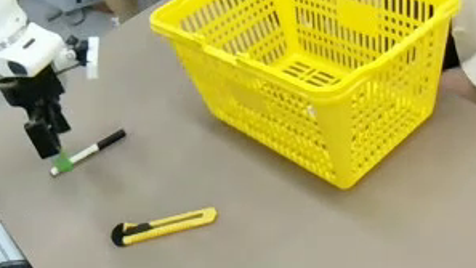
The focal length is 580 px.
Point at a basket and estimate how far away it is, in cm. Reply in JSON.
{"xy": [311, 52], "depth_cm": 91.0}
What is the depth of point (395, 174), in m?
0.722
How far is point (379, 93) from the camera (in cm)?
62.6
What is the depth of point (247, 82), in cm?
68.0
